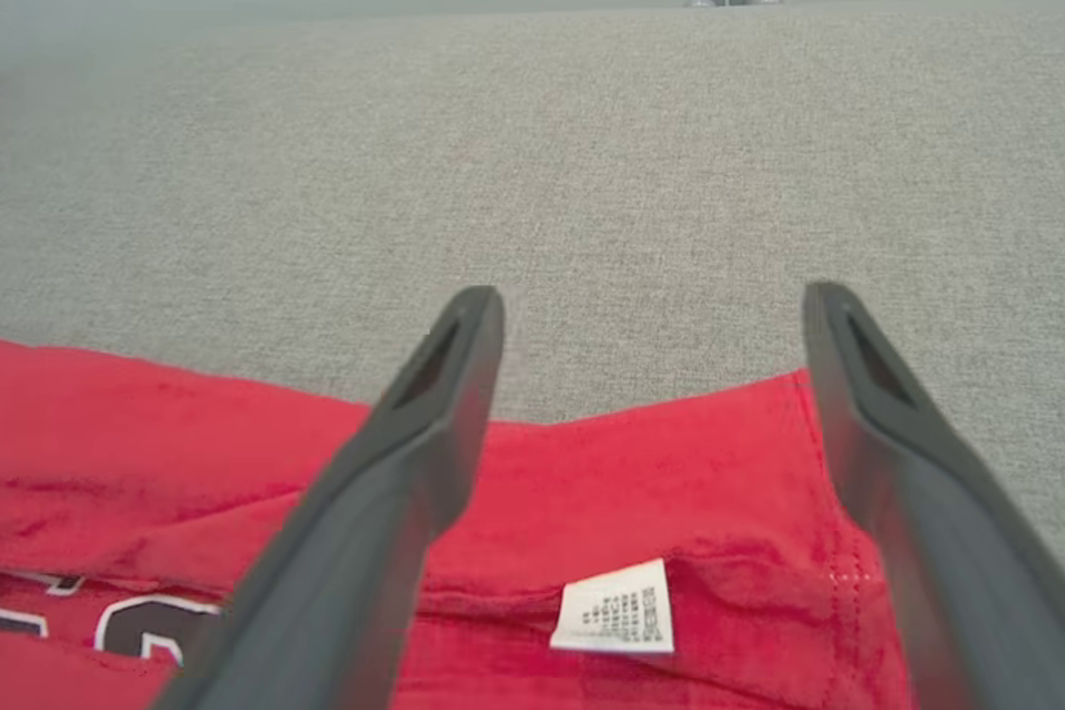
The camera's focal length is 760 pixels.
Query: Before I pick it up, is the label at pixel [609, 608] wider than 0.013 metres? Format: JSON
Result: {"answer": true}
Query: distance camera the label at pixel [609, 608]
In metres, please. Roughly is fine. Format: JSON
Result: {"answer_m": 0.17}
